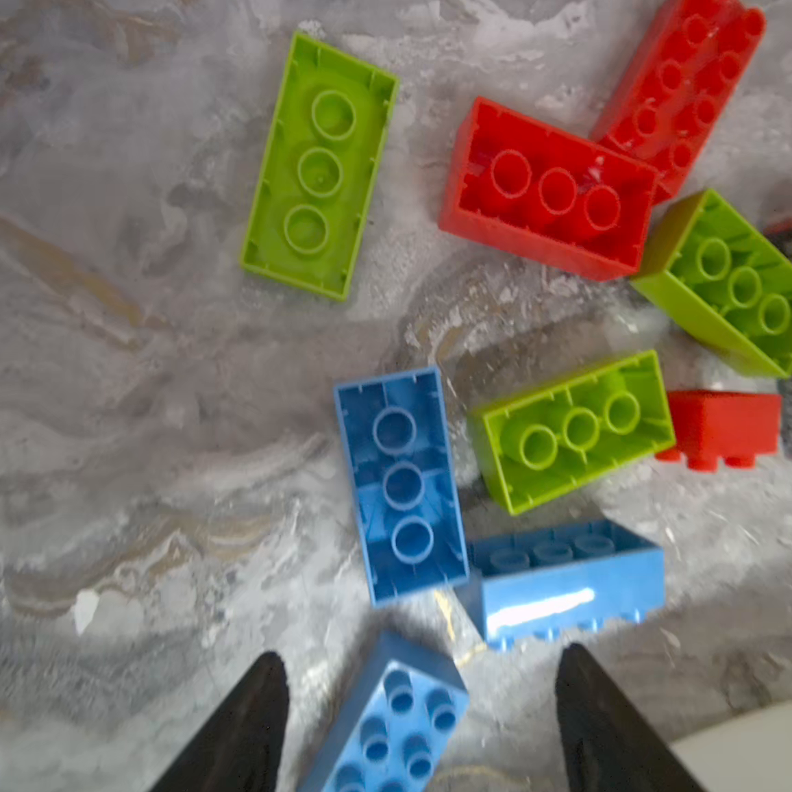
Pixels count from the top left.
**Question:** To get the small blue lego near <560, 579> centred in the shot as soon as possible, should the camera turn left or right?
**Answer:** Right

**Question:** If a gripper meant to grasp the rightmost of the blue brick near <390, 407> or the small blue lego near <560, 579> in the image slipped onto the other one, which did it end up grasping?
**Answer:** The blue brick

